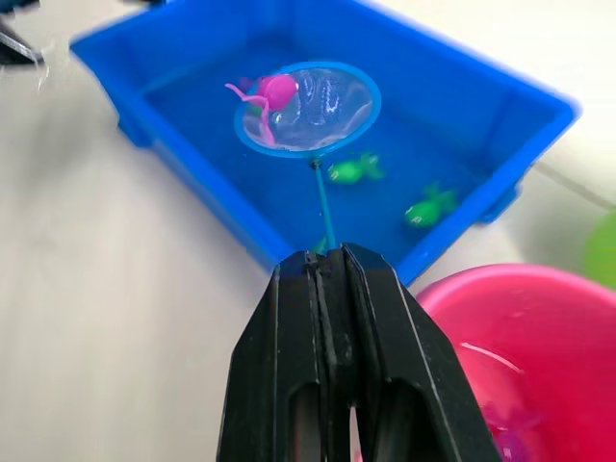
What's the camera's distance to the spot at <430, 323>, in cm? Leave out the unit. 6.3
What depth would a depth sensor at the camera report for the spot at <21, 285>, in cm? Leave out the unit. 27.3
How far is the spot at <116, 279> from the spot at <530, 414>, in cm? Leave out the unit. 27.1
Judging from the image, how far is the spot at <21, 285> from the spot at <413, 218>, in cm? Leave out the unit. 28.5
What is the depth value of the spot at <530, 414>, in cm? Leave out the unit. 18.8
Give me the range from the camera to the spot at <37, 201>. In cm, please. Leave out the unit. 31.6
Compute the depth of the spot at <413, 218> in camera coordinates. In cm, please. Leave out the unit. 24.8
